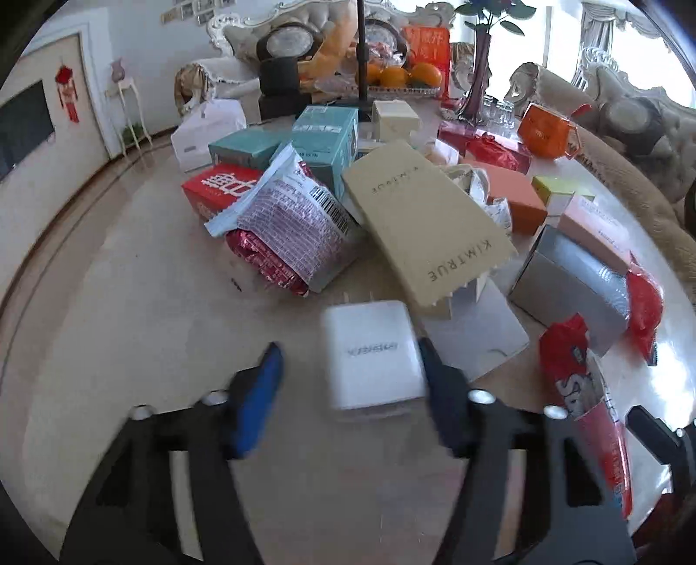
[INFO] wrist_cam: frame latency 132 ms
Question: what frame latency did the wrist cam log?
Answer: 132 ms

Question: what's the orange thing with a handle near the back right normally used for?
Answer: It looks like a mug, which is normally used for holding drinks.

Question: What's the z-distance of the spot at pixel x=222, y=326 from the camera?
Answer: About 13.5 cm from the camera.

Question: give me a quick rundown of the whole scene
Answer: A two-fingered gripper is over a table covered in small boxes and snack packets, with a small white block-like item between its fingers. Further back there are oranges and a vase with a flower. Ornate sofas and bright windows are in the background.

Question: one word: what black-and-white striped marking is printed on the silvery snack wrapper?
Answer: Barcode

